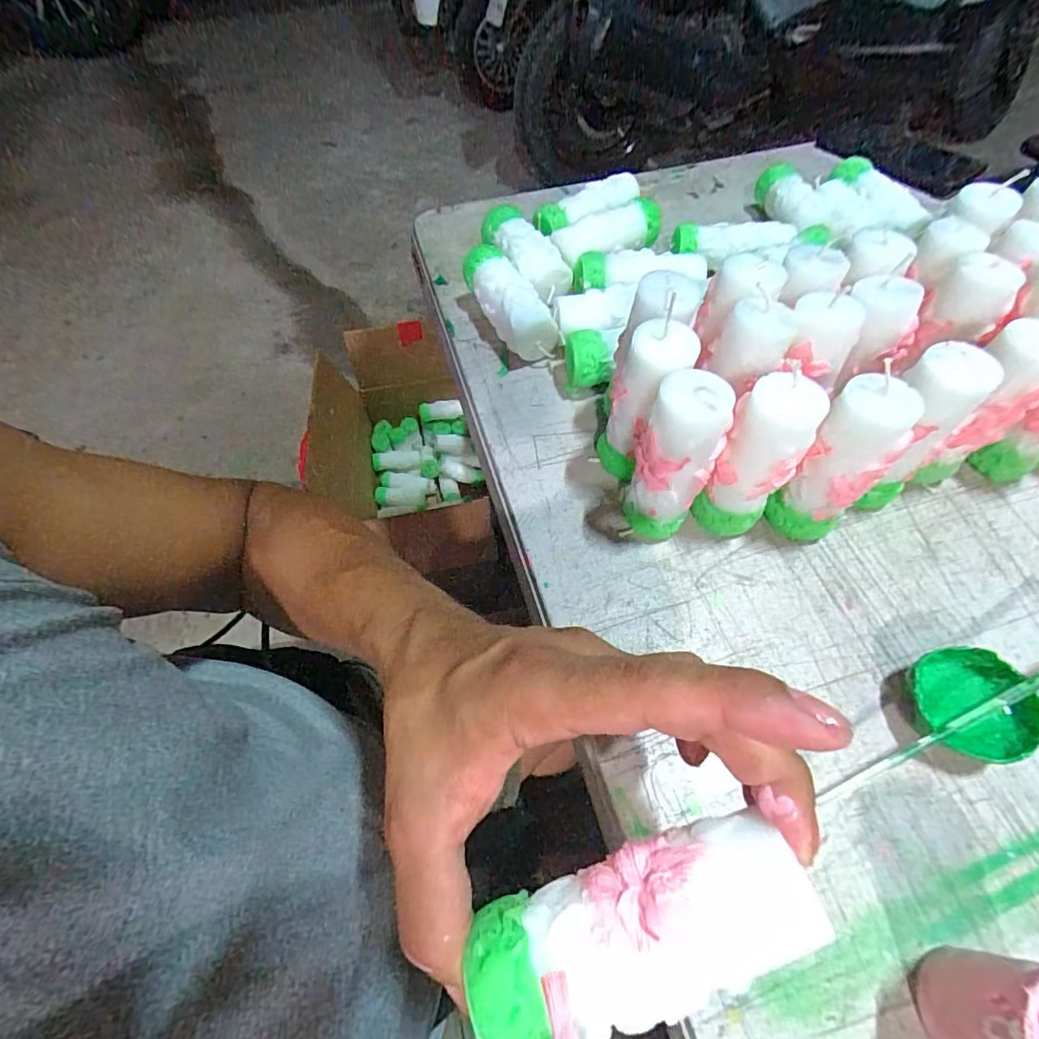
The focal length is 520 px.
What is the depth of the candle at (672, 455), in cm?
29.7
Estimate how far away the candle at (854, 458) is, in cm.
29.6
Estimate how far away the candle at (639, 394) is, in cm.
31.7
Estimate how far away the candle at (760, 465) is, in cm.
29.6
